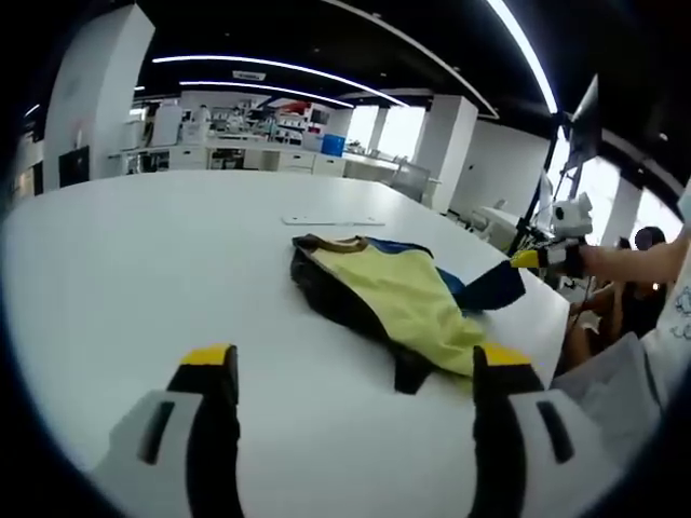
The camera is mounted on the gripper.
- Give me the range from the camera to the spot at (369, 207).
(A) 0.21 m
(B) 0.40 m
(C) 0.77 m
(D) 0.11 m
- C
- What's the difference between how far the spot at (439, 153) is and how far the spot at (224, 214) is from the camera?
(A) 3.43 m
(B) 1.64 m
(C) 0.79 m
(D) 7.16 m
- A
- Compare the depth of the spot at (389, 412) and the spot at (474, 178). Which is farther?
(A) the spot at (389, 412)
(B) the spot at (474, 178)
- B
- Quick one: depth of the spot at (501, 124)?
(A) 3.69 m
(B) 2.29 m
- A
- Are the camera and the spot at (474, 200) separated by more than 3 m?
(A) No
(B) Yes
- B
